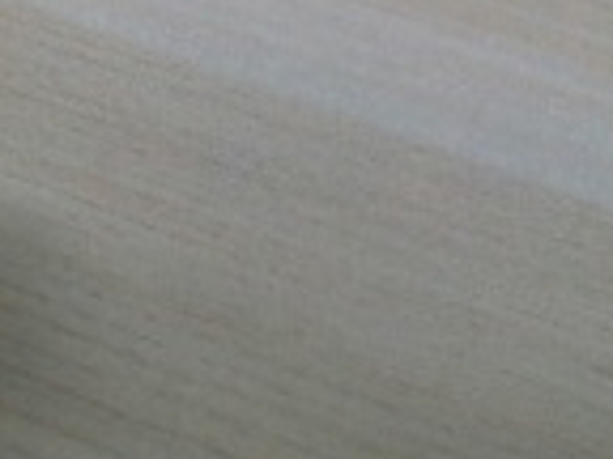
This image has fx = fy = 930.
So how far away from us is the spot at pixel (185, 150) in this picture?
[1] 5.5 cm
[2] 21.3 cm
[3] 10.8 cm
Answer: [3]
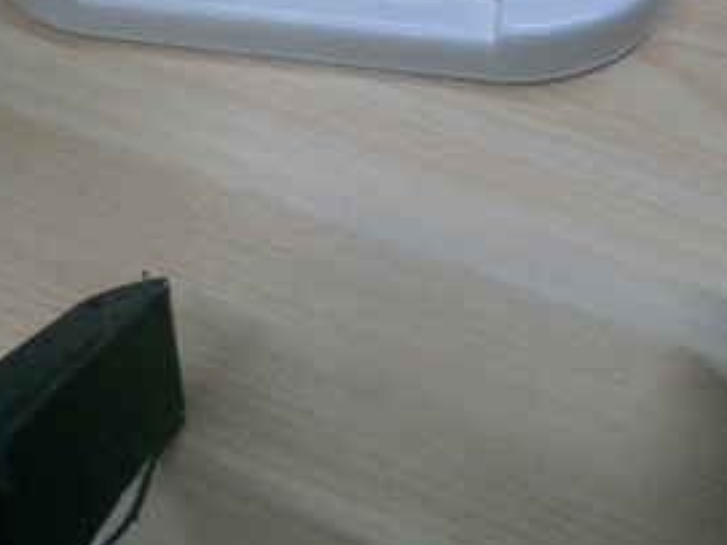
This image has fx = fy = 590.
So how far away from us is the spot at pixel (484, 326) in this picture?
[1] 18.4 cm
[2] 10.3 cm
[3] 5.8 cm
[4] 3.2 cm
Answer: [2]
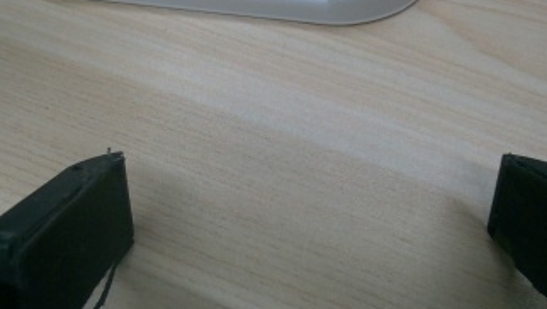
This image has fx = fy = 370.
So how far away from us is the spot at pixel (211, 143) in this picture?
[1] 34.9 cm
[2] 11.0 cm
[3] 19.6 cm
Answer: [2]
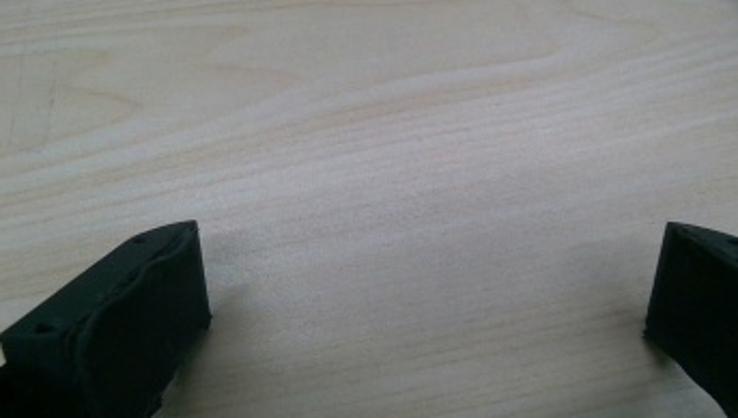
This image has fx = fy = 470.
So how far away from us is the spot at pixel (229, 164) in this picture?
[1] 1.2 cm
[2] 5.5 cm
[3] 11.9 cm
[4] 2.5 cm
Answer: [3]
